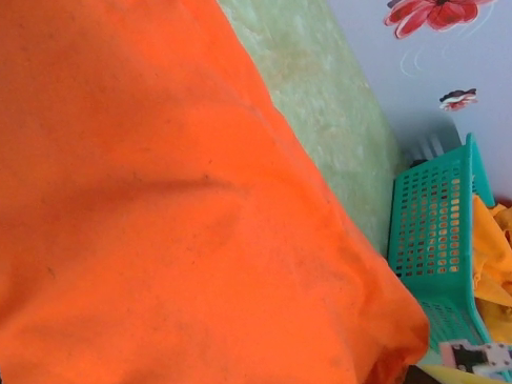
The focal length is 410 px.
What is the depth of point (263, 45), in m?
0.370
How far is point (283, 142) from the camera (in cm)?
32.5
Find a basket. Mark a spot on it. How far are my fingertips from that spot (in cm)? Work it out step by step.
Where the fingertips would meet: at (199, 358), depth ≈ 9.5 cm
Basket: at (431, 218), depth ≈ 53.8 cm
Ahead = object depth - fingertip depth = 53.8 - 9.5 = 44.3 cm
Right of the fingertips ≈ 31.0 cm
Down from the fingertips ≈ -4.4 cm
Total distance = √(ahead² + right² + down²) = √(44.3² + 31.0² + (-4.4)²) = 54.2 cm
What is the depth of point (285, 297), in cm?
31.6
